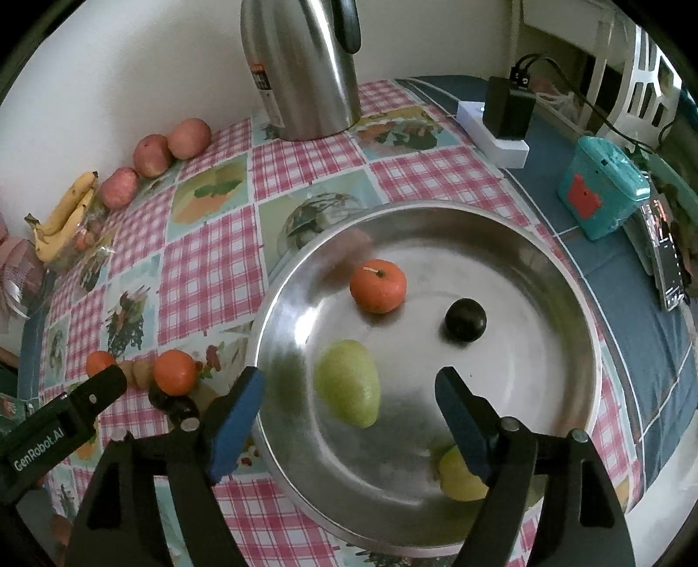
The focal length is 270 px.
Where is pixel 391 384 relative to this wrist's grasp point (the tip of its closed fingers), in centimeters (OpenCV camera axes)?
(2.7, 1.8, 3.6)

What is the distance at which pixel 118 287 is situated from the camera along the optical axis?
0.244 meters

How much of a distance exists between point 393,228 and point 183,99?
1.377 ft

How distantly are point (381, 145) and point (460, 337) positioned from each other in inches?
8.86

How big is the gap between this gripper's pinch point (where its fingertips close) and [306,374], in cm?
5.3

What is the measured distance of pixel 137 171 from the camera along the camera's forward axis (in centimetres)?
31.3

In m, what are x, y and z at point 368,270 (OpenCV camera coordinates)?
(0.013, -0.018, 0.167)

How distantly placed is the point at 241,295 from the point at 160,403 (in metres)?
0.116

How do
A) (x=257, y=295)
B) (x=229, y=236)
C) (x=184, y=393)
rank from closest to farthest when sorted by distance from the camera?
1. (x=184, y=393)
2. (x=257, y=295)
3. (x=229, y=236)

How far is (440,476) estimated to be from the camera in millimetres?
121

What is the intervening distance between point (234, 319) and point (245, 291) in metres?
0.025

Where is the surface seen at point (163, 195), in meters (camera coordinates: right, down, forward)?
(-0.264, -0.150, 0.297)

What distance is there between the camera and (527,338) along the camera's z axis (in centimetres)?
15.9

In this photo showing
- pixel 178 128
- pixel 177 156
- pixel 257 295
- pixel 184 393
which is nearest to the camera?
pixel 184 393

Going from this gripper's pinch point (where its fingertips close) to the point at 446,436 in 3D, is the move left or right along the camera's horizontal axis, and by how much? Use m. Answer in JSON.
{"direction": "right", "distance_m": 0.061}

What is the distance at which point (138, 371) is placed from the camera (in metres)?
0.173

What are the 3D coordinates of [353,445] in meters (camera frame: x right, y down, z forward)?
(0.004, 0.092, 0.152)

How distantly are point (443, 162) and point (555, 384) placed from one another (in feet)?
0.756

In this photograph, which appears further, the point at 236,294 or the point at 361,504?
the point at 236,294

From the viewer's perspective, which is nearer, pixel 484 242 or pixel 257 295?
pixel 484 242

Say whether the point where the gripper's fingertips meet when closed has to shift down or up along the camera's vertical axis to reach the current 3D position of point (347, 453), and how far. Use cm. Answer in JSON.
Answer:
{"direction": "down", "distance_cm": 6.1}

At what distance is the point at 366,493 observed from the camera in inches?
5.23

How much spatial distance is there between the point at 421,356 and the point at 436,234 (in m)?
0.091

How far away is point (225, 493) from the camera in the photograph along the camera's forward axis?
5.69 inches

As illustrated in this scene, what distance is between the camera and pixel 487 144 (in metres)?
0.227

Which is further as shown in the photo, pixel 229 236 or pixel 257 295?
pixel 229 236

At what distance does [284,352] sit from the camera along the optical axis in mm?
168
